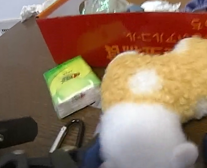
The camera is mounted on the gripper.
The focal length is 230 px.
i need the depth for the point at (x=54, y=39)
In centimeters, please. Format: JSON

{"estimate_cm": 27.0}

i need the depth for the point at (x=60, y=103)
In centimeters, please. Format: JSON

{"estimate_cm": 21.5}

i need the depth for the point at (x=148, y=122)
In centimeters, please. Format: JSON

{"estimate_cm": 12.8}

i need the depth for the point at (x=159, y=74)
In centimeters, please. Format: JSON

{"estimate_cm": 13.9}

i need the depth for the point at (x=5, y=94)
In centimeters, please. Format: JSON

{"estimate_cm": 29.7}

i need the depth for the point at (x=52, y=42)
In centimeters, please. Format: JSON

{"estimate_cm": 27.7}

